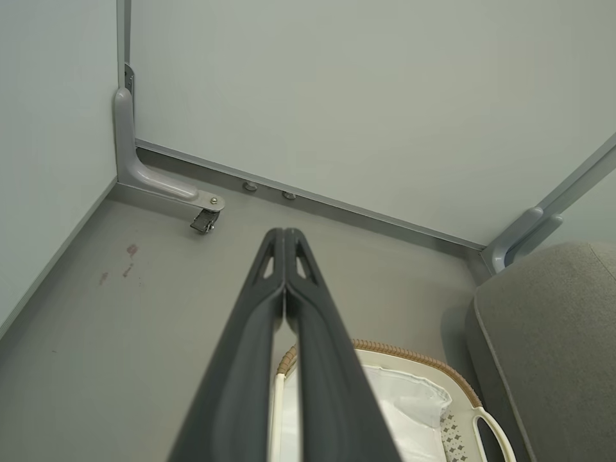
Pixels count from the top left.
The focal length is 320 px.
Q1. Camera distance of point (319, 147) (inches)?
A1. 26.6 inches

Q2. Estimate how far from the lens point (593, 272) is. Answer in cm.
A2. 49.6 centimeters

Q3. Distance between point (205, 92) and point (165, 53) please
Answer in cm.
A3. 9.6 centimeters

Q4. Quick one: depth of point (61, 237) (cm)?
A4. 41.8 centimeters

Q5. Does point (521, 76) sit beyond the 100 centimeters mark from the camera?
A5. No

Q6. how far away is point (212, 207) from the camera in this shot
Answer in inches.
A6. 24.4 inches

